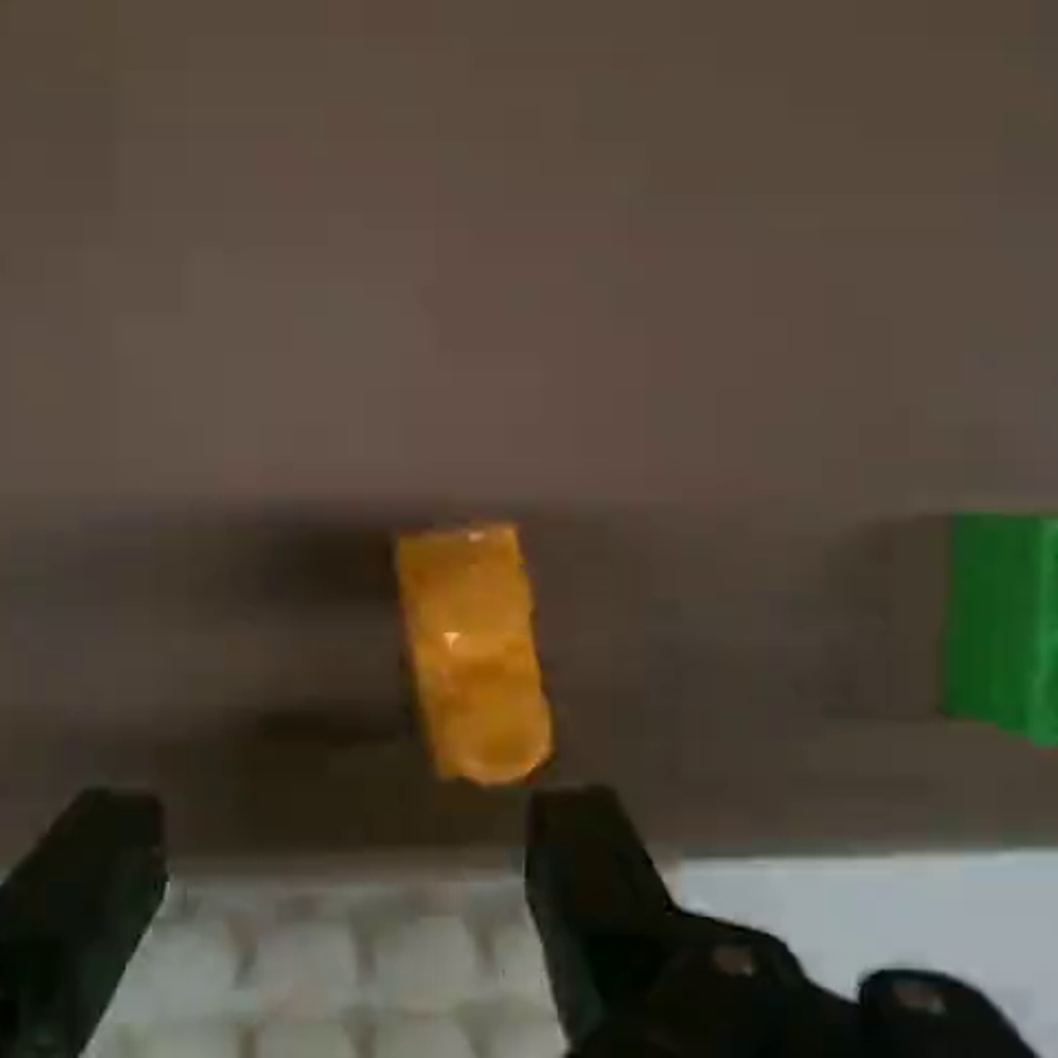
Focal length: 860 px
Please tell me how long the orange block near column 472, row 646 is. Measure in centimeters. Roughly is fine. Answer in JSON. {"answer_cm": 6}
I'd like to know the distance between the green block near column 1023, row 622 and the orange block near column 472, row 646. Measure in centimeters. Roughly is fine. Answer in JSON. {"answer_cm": 16}
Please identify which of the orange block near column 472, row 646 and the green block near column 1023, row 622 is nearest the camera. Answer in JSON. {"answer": "orange block"}
